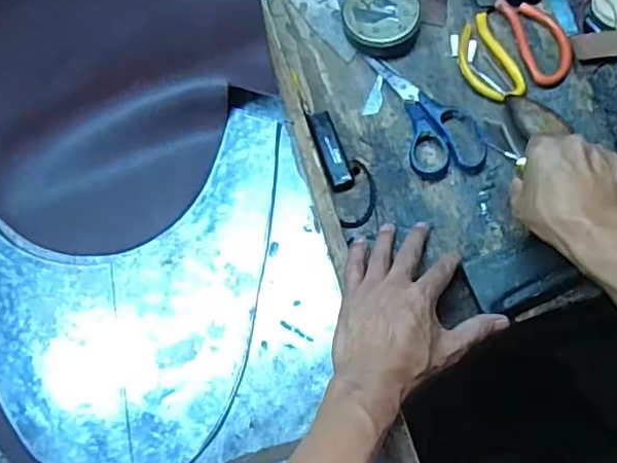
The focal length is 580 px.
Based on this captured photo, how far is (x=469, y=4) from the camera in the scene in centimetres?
59.9

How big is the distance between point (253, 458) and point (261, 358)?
0.263ft

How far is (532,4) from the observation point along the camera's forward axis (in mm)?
579

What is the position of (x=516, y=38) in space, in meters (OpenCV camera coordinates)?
(0.206, -0.187, 0.573)

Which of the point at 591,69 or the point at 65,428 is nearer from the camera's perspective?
the point at 65,428

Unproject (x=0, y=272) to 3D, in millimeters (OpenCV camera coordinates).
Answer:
(-275, 39, 549)

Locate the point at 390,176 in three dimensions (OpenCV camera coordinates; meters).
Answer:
(0.080, -0.051, 0.555)

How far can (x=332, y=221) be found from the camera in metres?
0.52

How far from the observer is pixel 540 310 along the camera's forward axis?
1.622ft

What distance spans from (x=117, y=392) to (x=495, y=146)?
40.2 cm

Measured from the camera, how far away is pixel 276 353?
48.6 centimetres

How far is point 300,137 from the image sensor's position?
1.818 ft

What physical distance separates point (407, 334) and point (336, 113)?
0.25 m

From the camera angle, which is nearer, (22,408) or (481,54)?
(22,408)

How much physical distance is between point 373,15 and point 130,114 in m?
0.25

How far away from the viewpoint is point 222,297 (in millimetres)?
510

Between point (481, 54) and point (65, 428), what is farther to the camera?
point (481, 54)

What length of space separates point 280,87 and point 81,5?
0.22 metres

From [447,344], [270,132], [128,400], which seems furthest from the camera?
[270,132]

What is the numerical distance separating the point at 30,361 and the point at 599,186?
0.49 meters

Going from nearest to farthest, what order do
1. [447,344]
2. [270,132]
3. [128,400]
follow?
[447,344] → [128,400] → [270,132]

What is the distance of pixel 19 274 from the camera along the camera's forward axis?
0.55 metres

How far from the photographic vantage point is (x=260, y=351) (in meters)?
0.49
